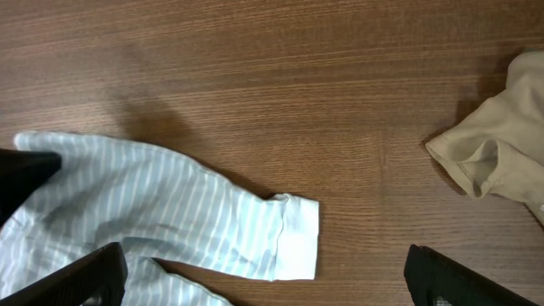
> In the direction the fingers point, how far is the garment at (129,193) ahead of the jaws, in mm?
160 mm
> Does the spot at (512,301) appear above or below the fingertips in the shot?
below
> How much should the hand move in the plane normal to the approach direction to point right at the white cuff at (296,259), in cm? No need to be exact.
right by 2 cm / down by 12 cm
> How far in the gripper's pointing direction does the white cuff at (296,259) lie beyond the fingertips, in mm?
118 mm
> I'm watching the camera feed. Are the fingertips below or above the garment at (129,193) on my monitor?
below
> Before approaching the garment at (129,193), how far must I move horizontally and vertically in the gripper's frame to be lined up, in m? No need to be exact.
left by 0.14 m / down by 0.08 m
